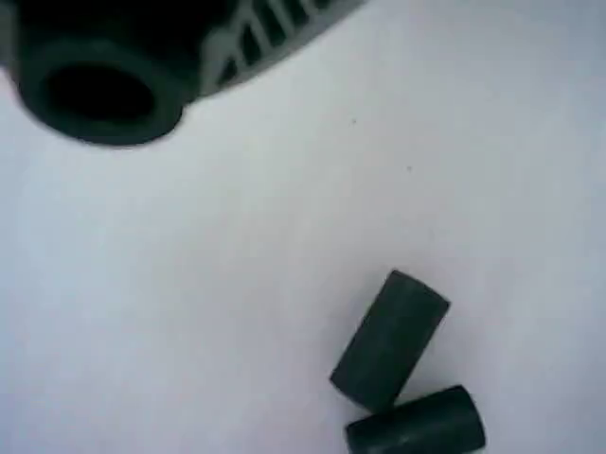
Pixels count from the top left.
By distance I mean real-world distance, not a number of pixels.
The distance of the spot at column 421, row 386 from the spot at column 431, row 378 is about 7 mm.
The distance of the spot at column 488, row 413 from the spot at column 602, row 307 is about 91 mm.
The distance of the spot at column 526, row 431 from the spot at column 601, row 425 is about 43 mm.
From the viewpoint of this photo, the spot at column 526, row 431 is 239 mm away.
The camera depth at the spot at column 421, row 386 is 245 mm.
